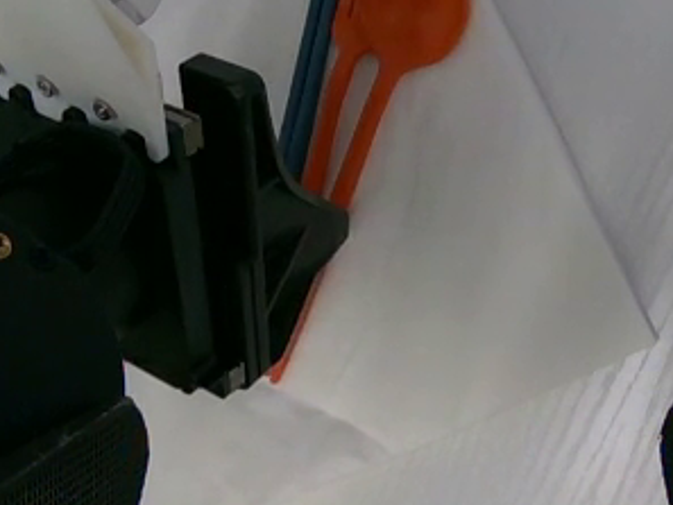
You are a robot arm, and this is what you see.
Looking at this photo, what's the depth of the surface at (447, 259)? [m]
approximately 0.326 m
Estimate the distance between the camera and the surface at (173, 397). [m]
approximately 0.385 m
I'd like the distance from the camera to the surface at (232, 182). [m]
approximately 0.236 m
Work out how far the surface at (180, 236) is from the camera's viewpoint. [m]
approximately 0.228 m
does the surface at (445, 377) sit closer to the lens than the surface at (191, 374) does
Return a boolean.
false
